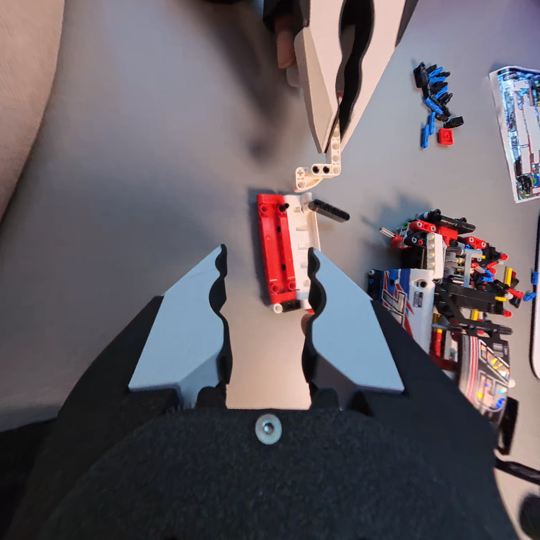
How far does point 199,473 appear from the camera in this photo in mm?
43

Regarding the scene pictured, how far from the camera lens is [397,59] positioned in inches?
9.46

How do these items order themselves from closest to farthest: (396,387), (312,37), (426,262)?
(396,387), (312,37), (426,262)

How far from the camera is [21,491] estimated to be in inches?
4.94

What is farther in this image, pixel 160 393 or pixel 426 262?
pixel 426 262

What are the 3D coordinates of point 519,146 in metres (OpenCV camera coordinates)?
(0.308, -0.152, 0.280)

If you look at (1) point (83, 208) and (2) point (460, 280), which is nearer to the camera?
(1) point (83, 208)

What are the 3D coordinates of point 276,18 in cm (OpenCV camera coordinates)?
(0.4, -15.8, 14.2)

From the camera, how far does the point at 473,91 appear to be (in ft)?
0.88

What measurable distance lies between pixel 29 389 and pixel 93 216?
0.12m

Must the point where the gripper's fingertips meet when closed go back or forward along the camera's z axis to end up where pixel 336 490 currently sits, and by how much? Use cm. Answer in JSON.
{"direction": "back", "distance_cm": 11.1}

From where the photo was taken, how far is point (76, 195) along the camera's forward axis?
15.8 centimetres

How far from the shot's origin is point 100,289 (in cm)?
16.0

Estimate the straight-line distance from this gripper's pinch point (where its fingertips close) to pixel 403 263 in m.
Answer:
0.15

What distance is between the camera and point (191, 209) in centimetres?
17.9

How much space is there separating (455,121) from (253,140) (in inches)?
9.04

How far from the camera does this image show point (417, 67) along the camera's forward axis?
24.7 cm

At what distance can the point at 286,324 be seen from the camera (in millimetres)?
195

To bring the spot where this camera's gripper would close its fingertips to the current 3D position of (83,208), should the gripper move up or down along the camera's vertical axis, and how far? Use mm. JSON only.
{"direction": "up", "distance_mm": 29}

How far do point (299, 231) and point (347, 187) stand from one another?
70 mm

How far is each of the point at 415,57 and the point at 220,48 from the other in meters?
0.21

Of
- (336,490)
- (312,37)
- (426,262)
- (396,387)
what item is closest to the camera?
(336,490)

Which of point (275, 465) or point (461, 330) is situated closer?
point (275, 465)

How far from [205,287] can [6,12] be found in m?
0.18

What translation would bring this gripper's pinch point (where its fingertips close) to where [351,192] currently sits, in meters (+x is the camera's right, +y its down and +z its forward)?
(0.079, -0.060, 0.066)

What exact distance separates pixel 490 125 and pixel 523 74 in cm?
8.9

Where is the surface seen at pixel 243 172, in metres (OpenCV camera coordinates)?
(-0.022, -0.082, 0.191)
